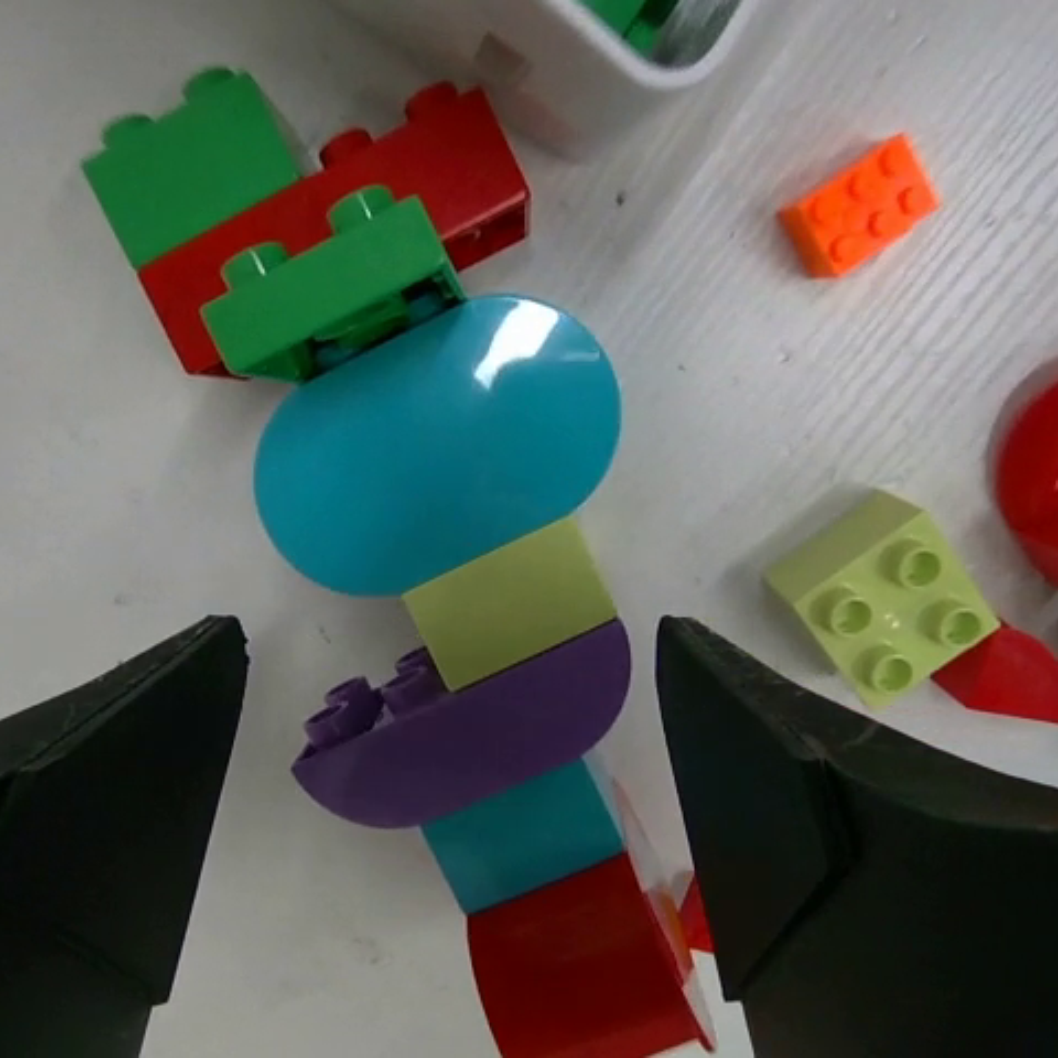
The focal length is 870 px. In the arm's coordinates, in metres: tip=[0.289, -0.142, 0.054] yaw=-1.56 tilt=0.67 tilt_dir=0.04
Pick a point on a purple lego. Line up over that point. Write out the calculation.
Purple lego: at (400, 754)
Going straight down, the gripper lands at: (444, 635)
Error right in the picture ~ -0.007 m
Error up in the picture ~ -0.020 m
Picture right, in the arm's axes = (cos(yaw), sin(yaw)) = (cos(-1.56), sin(-1.56)) = (0.011, -1.000)
Picture up, in the arm's axes = (-sin(yaw), cos(yaw)) = (1.000, 0.011)
Move = error right * picture right + error up * picture up = -0.007 * (0.011, -1.000) + (-0.020) * (1.000, 0.011) = (-0.020, 0.007) m
New position = tip + move = (0.289, -0.142) + (-0.020, 0.007) = (0.269, -0.135) m
Distance to move = sqrt((-0.020)**2 + 0.007**2) = 0.021 m
Lined up to begin with (within 0.02 m)? 0.021 >= 0.02, so no
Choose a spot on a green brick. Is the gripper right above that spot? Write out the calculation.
Green brick: at (298, 314)
Going straight down, the gripper lands at: (444, 635)
Error right in the picture ~ -0.015 m
Error up in the picture ~ 0.053 m
Picture right, in the arm's axes = (cos(yaw), sin(yaw)) = (cos(-1.56), sin(-1.56)) = (0.011, -1.000)
Picture up, in the arm's axes = (-sin(yaw), cos(yaw)) = (1.000, 0.011)
Move = error right * picture right + error up * picture up = -0.015 * (0.011, -1.000) + 0.053 * (1.000, 0.011) = (0.053, 0.016) m
New position = tip + move = (0.289, -0.142) + (0.053, 0.016) = (0.342, -0.126) m
Distance to move = sqrt(0.053**2 + 0.016**2) = 0.055 m
Lined up (within 0.02 m)? 0.055 >= 0.02, so no
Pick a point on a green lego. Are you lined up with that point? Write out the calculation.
Green lego: at (880, 589)
Going straight down, the gripper lands at: (444, 635)
Error right in the picture ~ 0.086 m
Error up in the picture ~ 0.000 m
Picture right, in the arm's axes = (cos(yaw), sin(yaw)) = (cos(-1.56), sin(-1.56)) = (0.011, -1.000)
Picture up, in the arm's axes = (-sin(yaw), cos(yaw)) = (1.000, 0.011)
Move = error right * picture right + error up * picture up = 0.086 * (0.011, -1.000) + 0.000 * (1.000, 0.011) = (0.001, -0.086) m
New position = tip + move = (0.289, -0.142) + (0.001, -0.086) = (0.290, -0.228) m
Distance to move = sqrt(0.001**2 + (-0.086)**2) = 0.086 m
Lined up (within 0.02 m)? 0.086 >= 0.02, so no
